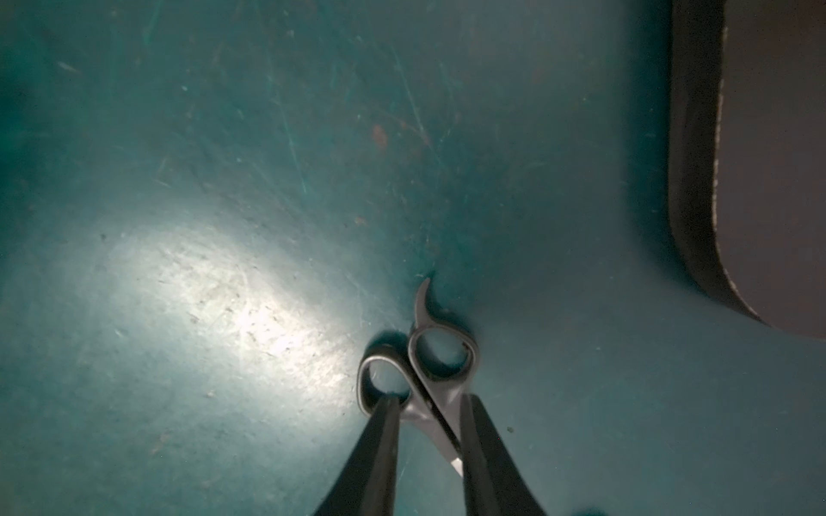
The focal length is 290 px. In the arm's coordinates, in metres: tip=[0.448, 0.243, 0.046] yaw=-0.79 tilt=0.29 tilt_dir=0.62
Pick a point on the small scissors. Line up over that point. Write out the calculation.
Small scissors: at (440, 396)
Spot straight below the gripper: (412, 373)
Error right in the image ≈ 0.012 m
Error up in the image ≈ -0.009 m
Image right, in the arm's axes = (cos(yaw), sin(yaw)) = (cos(-0.79), sin(-0.79)) = (0.704, -0.710)
Image up, in the arm's axes = (-sin(yaw), cos(yaw)) = (0.710, 0.704)
Move = error right * image right + error up * image up = 0.012 * (0.704, -0.710) + (-0.009) * (0.710, 0.704) = (0.002, -0.015) m
Goal = tip + move = (0.448, 0.243) + (0.002, -0.015) = (0.450, 0.228) m
Distance to move = sqrt(0.002^2 + (-0.015)^2) = 0.015 m
Lined up before the move (within 0.02 m)? 0.015 < 0.02, so yes
